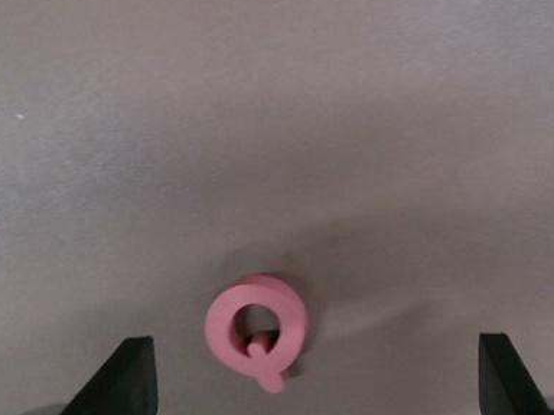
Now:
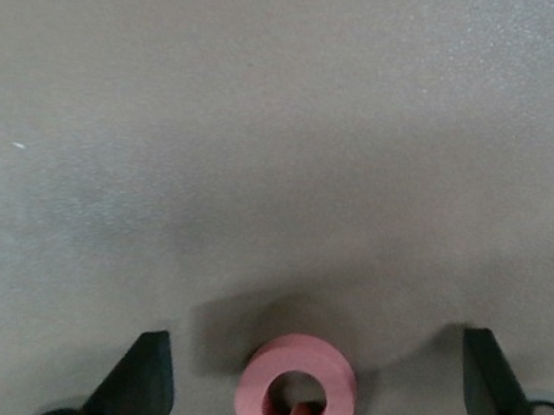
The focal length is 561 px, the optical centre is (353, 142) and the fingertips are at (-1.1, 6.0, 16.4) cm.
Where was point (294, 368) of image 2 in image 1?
[256, 302]
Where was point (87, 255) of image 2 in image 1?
[80, 209]
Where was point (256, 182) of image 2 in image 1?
[223, 148]
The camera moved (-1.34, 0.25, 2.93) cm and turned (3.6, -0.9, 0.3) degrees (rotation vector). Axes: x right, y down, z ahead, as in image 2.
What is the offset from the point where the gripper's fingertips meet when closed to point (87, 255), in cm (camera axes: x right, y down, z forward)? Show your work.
Same point in image 1: (80, 209)
Lens distortion: small
With the camera's turn undone = (80, 209) rotated by (-3.6, 0.9, -0.3) degrees = (89, 246)
Shift in y = 246 - 255 = -9 px, too small to triangulate
Depth by eye: about 16.1 cm
Right of the camera = (x - centre x) * depth / focal length = (87 - 353) * 16.1 / 561 = -7.6 cm
Down from the camera = (y - centre y) * depth / focal length = (255 - 142) * 16.1 / 561 = 3.2 cm
Offset = (right, down, depth) - fingertips = (-7.6, 3.2, 16.1) - (-1.1, 6.0, 16.4) = (-6.5, -2.8, -0.3) cm
Between the fingers? no
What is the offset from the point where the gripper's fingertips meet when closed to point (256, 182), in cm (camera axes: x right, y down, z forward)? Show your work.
Same point in image 1: (223, 148)
Lens distortion: small
With the camera's turn undone = (223, 148) rotated by (-3.6, 0.9, -0.3) degrees = (232, 184)
Shift in x = 232 - 256 = -24 px
Pixels from centre = 232 - 353 = -121 px
Depth = (focal length * move right - pixels from centre * move ahead) / shift = (561 * (-1.34) - (-121) * 2.93) / (-24) = (-751.74 - (-354.53)) / (-24) = -397.21 / (-24) = 16.6 cm
Right of the camera = (x - centre x) * depth / focal length = (256 - 353) * 16.6 / 561 = -2.9 cm
Down from the camera = (y - centre y) * depth / focal length = (182 - 142) * 16.6 / 561 = 1.2 cm
Offset = (right, down, depth) - fingertips = (-2.9, 1.2, 16.6) - (-1.1, 6.0, 16.4) = (-1.8, -4.8, 0.2) cm
Between the fingers? no
